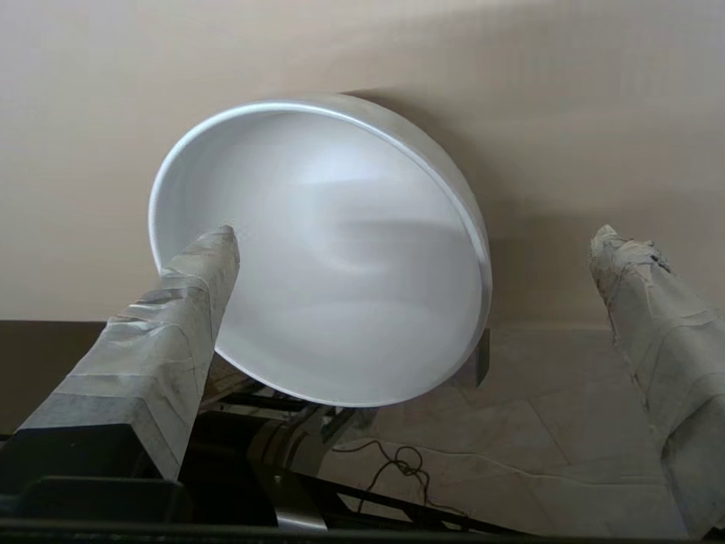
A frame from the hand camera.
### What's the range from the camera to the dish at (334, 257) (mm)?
205 millimetres.

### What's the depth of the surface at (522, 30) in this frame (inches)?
6.4 inches.

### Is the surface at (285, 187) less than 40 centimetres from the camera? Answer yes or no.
Yes.

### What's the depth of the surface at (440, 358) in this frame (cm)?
17.1 centimetres.

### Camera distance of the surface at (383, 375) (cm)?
18.4 centimetres.

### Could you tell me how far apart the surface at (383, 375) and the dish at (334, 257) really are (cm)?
5.4 centimetres.

